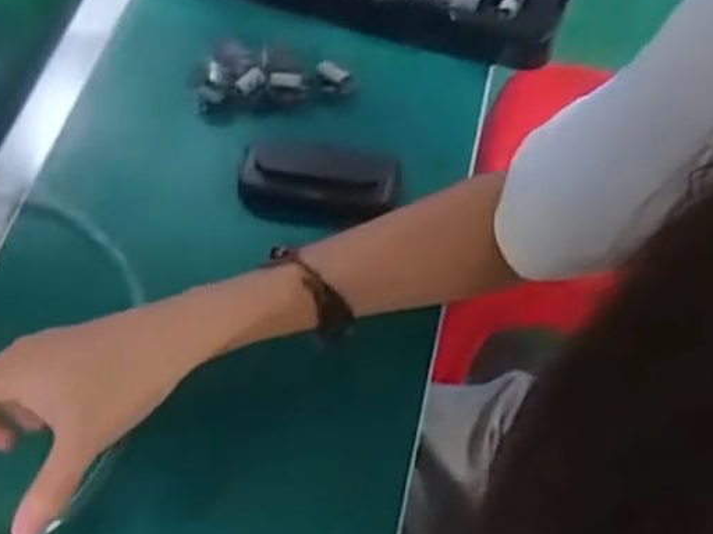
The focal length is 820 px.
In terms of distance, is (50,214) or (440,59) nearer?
(50,214)

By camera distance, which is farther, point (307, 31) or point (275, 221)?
point (307, 31)

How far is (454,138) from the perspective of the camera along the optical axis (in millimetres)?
619

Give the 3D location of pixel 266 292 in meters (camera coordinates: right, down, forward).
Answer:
(-0.048, 0.013, 0.429)

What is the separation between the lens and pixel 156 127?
22.98 inches

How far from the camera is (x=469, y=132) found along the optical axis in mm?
619

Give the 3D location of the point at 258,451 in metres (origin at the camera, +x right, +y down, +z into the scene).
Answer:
(-0.061, 0.112, 0.497)

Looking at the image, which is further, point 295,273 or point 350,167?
point 350,167

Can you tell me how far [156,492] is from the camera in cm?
47.5

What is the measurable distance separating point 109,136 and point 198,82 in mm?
79

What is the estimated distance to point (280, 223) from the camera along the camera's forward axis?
54.5 centimetres

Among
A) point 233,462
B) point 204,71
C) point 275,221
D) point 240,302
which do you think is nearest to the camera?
point 240,302

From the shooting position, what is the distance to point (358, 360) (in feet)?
1.671

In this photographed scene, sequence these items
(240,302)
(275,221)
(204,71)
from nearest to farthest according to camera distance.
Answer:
(240,302), (275,221), (204,71)

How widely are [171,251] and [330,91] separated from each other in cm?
17.0

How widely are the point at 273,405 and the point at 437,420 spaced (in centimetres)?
16.5

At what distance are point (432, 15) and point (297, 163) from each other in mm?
167

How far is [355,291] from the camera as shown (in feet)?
1.447

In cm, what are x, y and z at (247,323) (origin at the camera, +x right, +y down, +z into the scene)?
(-5.8, 2.9, 42.3)

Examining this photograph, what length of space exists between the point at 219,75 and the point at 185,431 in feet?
0.849

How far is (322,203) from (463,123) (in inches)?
5.53

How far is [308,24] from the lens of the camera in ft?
2.066

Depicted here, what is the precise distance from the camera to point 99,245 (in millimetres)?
525
